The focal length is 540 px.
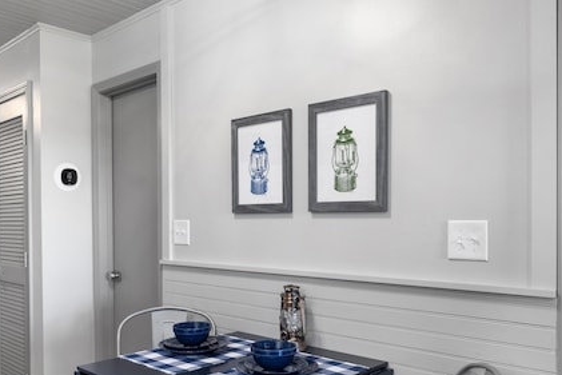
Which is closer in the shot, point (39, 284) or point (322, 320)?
point (322, 320)

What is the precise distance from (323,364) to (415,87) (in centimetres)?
101

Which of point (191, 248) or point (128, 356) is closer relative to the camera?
point (128, 356)

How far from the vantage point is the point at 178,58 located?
111 inches

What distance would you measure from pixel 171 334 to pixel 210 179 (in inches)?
30.5

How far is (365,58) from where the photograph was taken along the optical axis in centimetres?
203

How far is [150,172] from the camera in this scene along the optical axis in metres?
3.12

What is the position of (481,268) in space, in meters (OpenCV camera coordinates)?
(0.63, 0.26, 1.69)

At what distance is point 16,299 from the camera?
3.37 metres

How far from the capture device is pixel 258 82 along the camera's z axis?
242cm

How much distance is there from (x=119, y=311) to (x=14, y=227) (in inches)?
35.2

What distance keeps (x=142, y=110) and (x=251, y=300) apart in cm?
143

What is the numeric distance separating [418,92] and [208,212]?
121 cm

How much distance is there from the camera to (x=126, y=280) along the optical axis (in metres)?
3.25

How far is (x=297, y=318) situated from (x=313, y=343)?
15 centimetres

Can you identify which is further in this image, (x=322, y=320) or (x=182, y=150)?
(x=182, y=150)

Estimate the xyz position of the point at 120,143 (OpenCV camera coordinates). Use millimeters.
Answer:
(-1006, -274, 3347)

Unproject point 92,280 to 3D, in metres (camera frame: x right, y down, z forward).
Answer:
(-1.19, 0.59, 3.30)

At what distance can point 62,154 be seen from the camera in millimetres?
3238

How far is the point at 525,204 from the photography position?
5.30 ft

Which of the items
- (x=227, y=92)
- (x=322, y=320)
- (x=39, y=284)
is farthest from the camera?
(x=39, y=284)

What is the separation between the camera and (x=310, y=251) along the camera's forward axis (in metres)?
2.18

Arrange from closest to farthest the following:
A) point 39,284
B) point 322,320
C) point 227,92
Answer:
point 322,320 → point 227,92 → point 39,284
